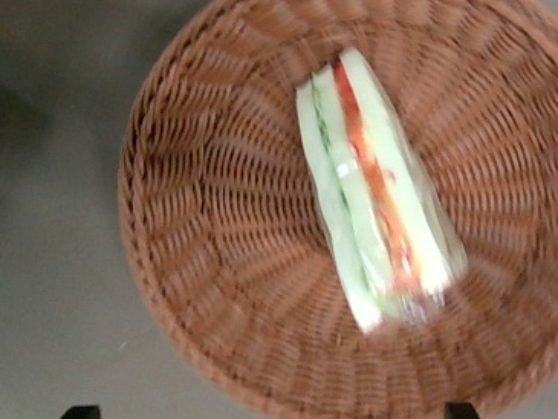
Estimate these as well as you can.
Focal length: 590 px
Give me the depth of the round reddish-brown wicker basket located at (537,266).
A: 363 millimetres
B: 791 millimetres
C: 1724 millimetres
D: 3759 millimetres

A

The triangular white-bread sandwich located at (376,196): more than 200 millimetres from the lens or not?
A: Yes
B: No

A

What depth does the camera see pixel (170,116) at?
A: 681 millimetres
B: 353 millimetres

B

